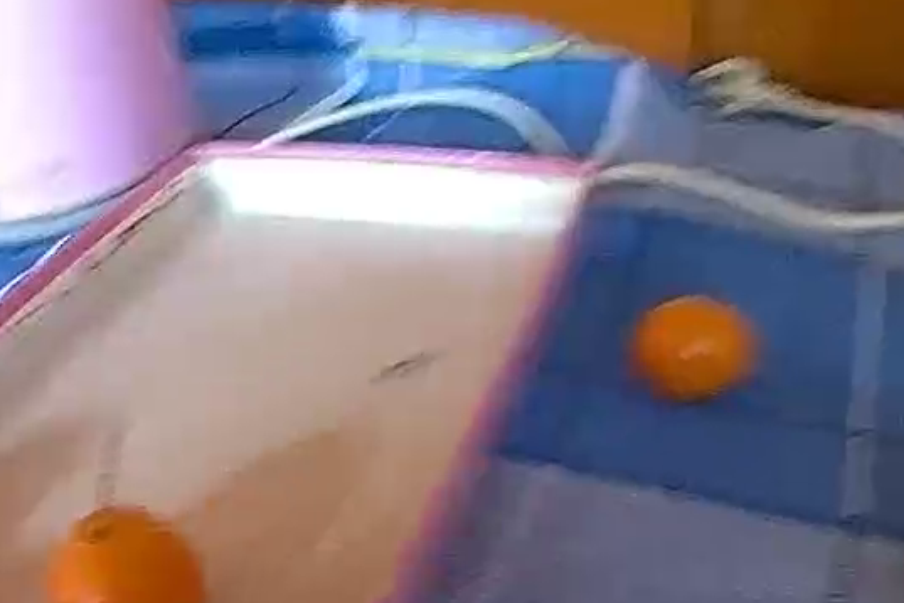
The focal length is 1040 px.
3.1 centimeters of clearance, enough for the smaller orange at x=696, y=342?
Answer: No.
which is nearer, the pink kettle at x=22, y=0 or the smaller orange at x=696, y=342
Tell me briefly.
Answer: The smaller orange, by the look of it.
